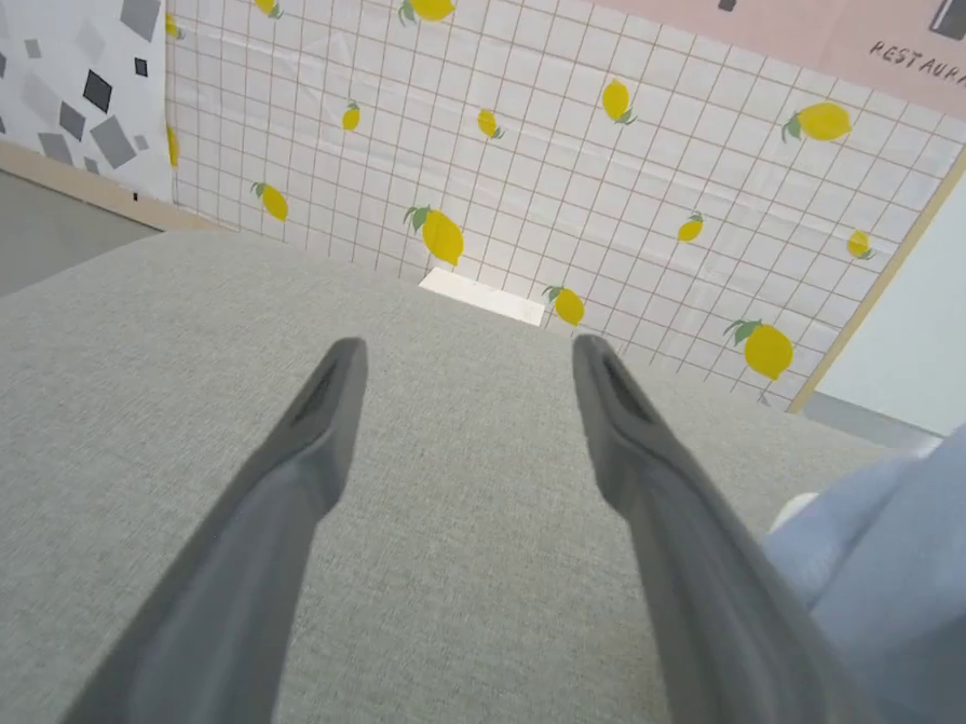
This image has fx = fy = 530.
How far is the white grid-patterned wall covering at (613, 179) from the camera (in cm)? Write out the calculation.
Real span ≈ 123.0 cm
Opposite edges: (180, 38), (883, 267)
Span in the image = sqrt((883 - 180)^2 + (267 - 38)^2) = 739 px
Distance from the camera = focal length * real span / span in the image = 530 * 123.0 / 739 = 88.2 cm
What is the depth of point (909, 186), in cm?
73.3
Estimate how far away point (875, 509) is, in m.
0.142
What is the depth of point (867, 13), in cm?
66.7
